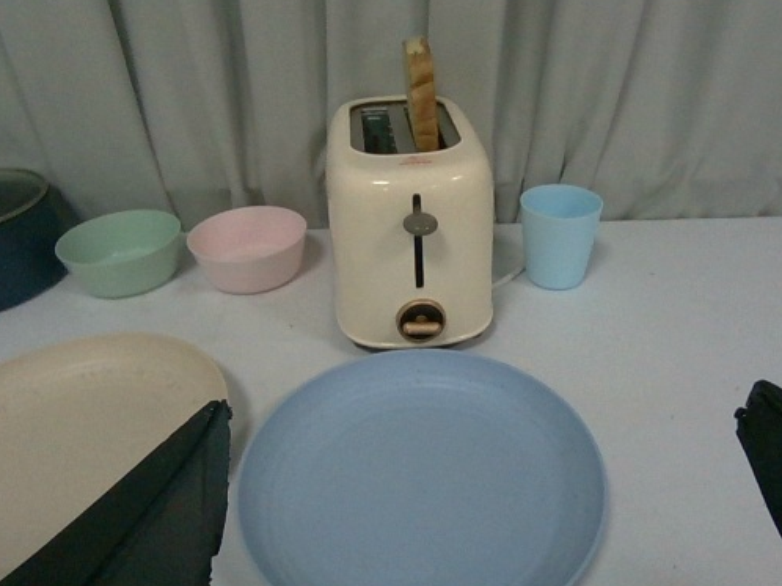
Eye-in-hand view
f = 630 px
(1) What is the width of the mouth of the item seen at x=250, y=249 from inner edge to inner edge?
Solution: 10.6 centimeters
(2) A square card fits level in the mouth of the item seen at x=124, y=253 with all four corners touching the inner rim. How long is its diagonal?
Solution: 10.3 centimeters
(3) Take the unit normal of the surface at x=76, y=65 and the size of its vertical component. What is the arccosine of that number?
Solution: 84°
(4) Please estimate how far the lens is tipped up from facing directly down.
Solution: 57°
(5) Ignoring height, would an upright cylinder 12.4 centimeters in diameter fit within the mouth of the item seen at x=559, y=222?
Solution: no
